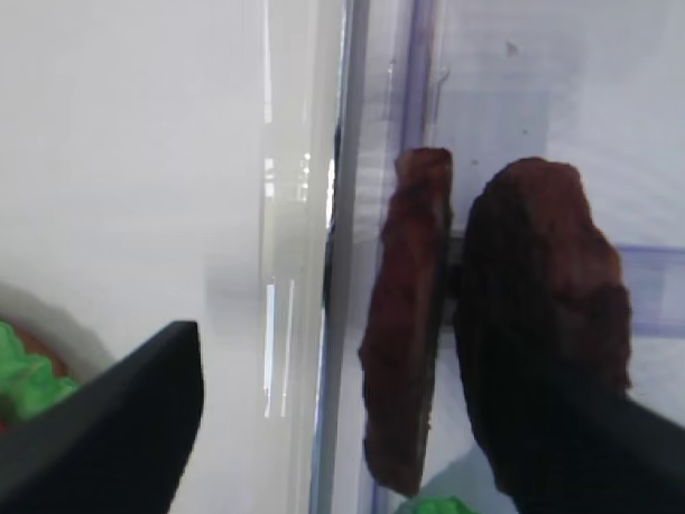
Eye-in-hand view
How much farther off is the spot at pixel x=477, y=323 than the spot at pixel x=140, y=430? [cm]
8.4 cm
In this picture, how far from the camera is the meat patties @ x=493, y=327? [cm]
11.6 cm
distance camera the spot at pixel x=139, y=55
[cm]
18.4 cm
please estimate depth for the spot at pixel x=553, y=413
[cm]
8.8 cm
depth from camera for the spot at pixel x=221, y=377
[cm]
20.6 cm
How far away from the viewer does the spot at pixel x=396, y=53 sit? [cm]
18.9 cm
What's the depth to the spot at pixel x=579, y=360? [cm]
11.1 cm
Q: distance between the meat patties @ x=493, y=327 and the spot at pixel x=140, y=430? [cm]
7.1 cm
